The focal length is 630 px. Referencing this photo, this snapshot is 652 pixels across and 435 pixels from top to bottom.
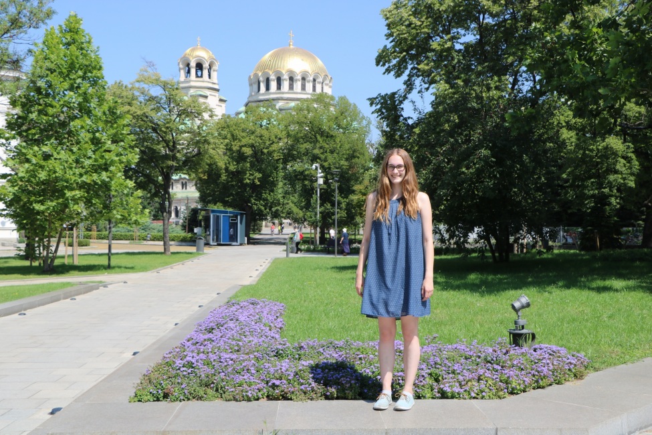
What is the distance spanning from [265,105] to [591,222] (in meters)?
39.8

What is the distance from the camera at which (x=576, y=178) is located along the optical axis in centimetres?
2719

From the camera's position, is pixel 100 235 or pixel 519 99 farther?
pixel 100 235

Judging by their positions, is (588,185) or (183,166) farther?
(183,166)

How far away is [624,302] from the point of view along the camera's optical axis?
1184cm

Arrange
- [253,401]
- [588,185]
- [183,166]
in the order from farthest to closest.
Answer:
[183,166] > [588,185] > [253,401]

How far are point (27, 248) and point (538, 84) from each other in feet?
59.4

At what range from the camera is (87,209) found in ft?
73.4

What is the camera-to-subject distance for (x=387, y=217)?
492 centimetres

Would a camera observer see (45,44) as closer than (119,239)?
Yes

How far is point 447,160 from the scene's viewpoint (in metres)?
19.3

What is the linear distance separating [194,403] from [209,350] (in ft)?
4.59

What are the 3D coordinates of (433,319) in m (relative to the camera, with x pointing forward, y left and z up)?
(9.95, -1.71, -1.62)

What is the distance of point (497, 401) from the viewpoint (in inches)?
202

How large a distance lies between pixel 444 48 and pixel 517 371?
57.6ft

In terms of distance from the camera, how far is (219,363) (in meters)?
5.97

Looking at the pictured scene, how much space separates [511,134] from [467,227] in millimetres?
3875

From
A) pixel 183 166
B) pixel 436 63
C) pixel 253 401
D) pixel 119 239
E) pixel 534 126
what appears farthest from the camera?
pixel 119 239

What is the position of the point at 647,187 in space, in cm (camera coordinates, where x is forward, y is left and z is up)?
(2522, -1294, 122)

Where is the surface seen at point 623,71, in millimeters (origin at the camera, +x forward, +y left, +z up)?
(11836, -5621, 2747)

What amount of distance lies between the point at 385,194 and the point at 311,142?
5193 centimetres

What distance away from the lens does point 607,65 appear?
40.7 ft

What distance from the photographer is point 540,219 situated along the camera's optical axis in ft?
64.2
